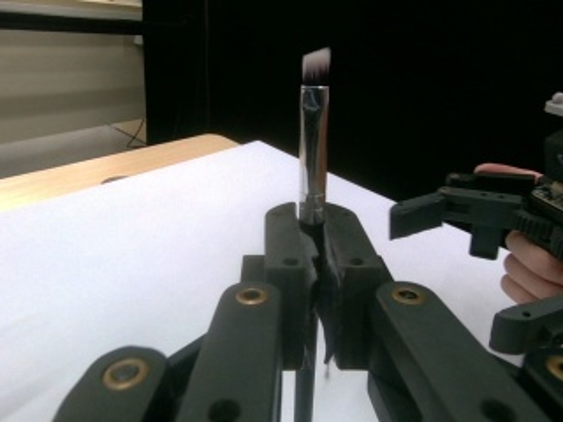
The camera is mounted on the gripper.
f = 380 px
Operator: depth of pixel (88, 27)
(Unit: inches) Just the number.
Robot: 40.4
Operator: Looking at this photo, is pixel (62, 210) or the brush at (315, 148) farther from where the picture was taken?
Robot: pixel (62, 210)
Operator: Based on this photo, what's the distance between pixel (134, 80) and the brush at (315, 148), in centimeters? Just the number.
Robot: 181.6
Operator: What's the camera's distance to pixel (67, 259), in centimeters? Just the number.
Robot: 31.5
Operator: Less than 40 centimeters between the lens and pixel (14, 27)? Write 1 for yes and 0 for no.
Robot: 0
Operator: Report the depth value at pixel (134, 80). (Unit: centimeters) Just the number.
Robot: 168.2
